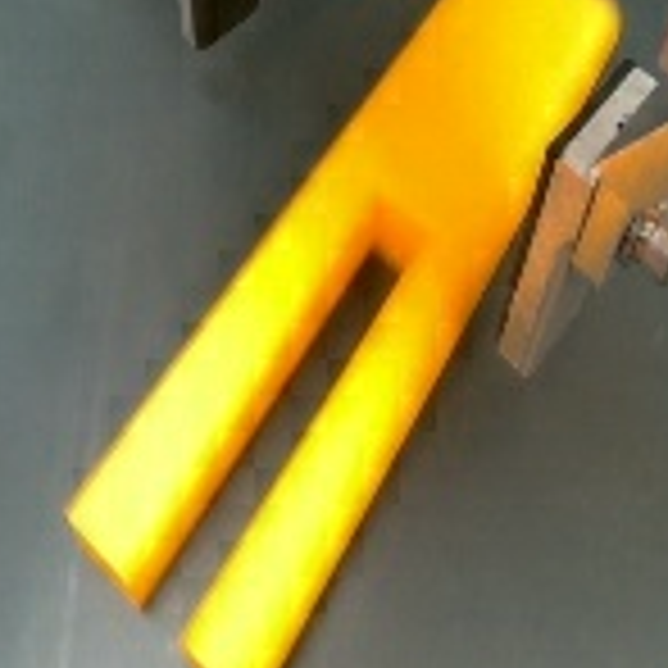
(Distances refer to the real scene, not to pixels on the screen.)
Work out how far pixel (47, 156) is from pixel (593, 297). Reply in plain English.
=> Straight-line distance, pixel (47, 156) to pixel (593, 297): 5.0 in.
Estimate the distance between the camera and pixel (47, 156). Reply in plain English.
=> The camera depth at pixel (47, 156) is 6.6 in.
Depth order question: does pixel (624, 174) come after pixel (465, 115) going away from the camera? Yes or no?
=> no
